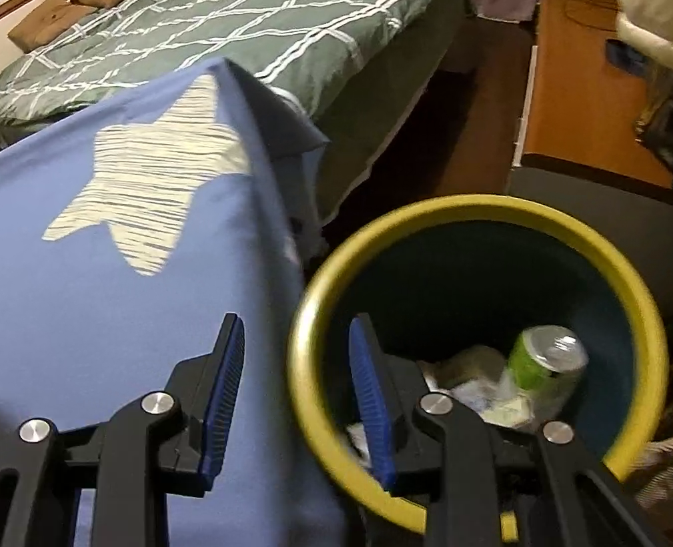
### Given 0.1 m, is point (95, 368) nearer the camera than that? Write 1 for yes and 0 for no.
0

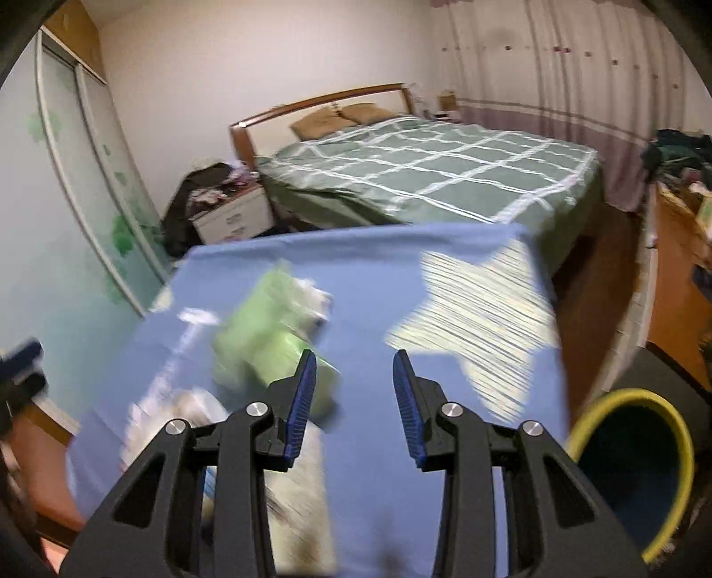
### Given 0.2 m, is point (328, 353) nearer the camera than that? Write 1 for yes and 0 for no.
0

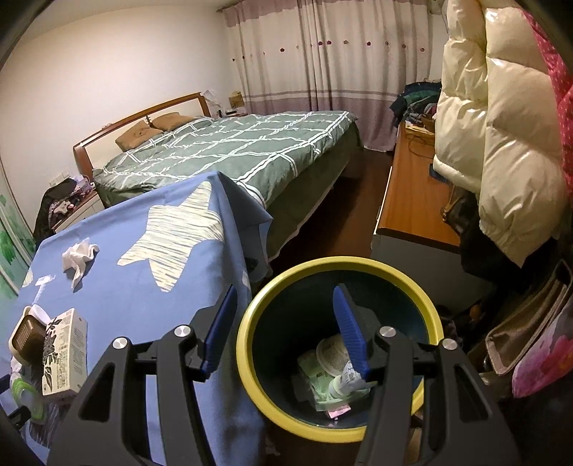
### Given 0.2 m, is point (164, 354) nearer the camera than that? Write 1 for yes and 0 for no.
1

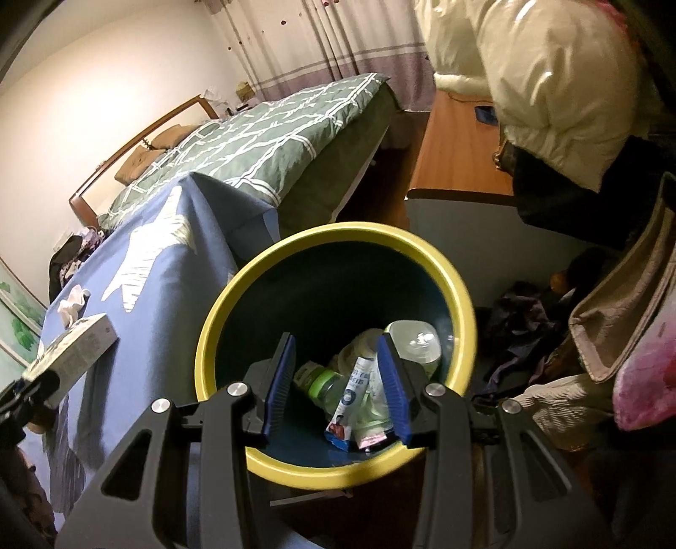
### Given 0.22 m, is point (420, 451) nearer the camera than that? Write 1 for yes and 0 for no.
1

